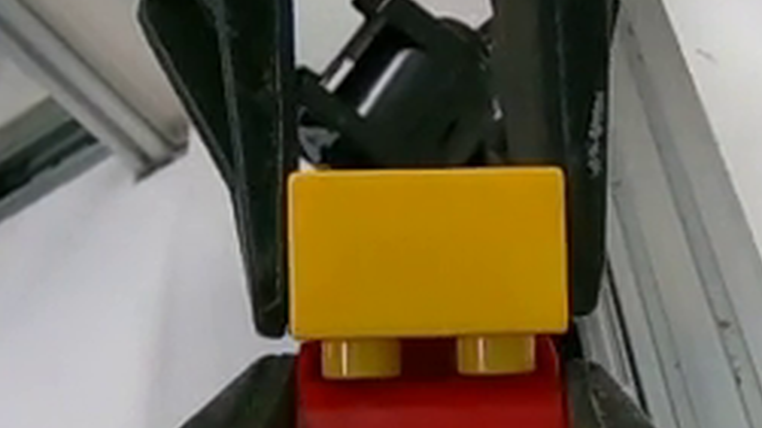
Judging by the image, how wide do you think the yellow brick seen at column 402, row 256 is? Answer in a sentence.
My estimate is 1.8 centimeters.
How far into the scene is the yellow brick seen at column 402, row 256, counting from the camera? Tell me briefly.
Roughly 13.4 centimeters from the viewpoint.
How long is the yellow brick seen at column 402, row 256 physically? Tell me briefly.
About 3.1 centimeters.
